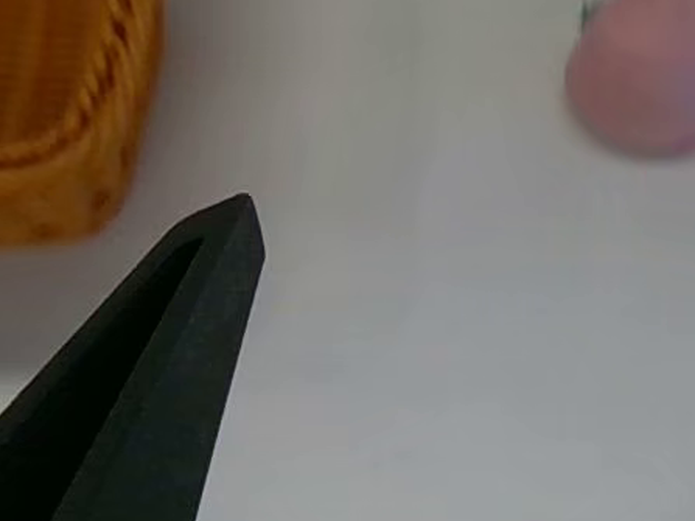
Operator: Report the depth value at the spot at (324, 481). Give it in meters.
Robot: 0.326 meters
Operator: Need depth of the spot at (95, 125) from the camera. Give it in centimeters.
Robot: 33.1 centimeters
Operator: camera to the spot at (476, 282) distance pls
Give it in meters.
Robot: 0.349 meters
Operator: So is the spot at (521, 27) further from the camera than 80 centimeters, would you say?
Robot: nope
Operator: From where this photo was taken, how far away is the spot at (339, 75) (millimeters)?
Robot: 407 millimeters
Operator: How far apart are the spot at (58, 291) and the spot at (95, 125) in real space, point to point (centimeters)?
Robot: 7.7 centimeters
